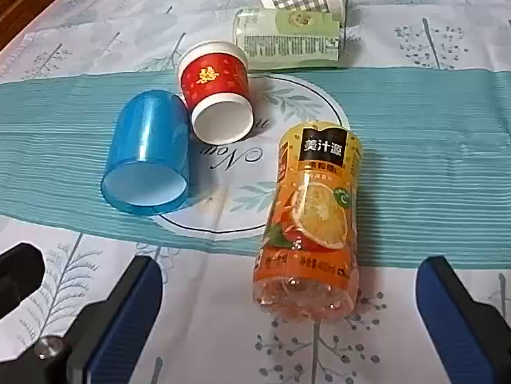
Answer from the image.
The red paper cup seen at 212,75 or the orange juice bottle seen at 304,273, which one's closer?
orange juice bottle
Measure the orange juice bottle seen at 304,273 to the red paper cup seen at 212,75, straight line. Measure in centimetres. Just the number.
20.4
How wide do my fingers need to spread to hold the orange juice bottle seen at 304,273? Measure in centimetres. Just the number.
5.3
